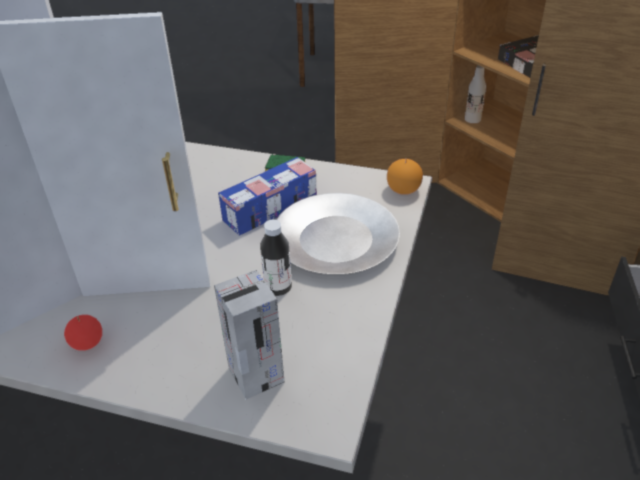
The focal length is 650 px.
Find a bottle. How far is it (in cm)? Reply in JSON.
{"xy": [276, 259], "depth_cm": 117.3}
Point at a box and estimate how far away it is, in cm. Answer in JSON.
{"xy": [266, 195], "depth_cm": 136.1}
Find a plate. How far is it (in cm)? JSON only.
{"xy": [338, 233], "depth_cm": 136.4}
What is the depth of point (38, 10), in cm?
126.4
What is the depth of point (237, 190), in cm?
136.7
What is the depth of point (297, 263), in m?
1.27
